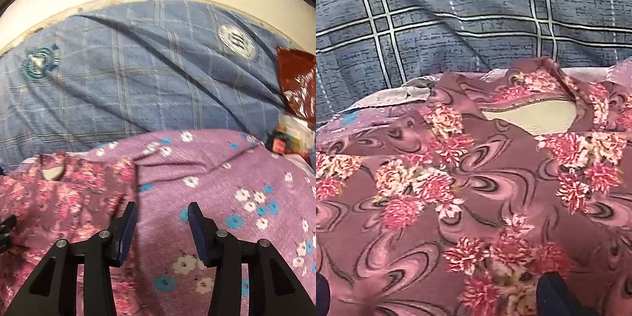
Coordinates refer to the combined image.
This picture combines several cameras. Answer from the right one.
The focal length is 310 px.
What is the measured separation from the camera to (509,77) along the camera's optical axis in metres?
0.243

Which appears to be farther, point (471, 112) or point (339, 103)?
point (339, 103)

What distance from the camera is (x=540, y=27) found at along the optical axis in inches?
9.69

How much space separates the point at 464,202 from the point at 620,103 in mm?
146

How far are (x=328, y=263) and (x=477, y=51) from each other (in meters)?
0.196

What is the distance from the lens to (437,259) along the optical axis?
0.139m

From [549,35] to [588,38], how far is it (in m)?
0.037

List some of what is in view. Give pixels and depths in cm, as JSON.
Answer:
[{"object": "blouse", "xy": [498, 226], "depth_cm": 15.3}]

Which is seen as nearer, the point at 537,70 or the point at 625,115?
the point at 625,115

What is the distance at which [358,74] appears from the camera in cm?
25.3

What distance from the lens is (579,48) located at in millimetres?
255

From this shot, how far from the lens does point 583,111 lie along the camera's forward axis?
0.210m

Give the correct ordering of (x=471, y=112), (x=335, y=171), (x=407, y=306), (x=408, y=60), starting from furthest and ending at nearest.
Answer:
(x=408, y=60) → (x=471, y=112) → (x=335, y=171) → (x=407, y=306)

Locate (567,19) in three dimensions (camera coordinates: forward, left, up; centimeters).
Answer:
(24.3, -8.3, 12.1)

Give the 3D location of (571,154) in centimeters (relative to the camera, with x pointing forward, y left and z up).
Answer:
(17.3, -5.6, 0.3)

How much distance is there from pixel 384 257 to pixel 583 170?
0.117m

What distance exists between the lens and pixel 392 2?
0.749ft

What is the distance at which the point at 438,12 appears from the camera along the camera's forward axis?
0.235m
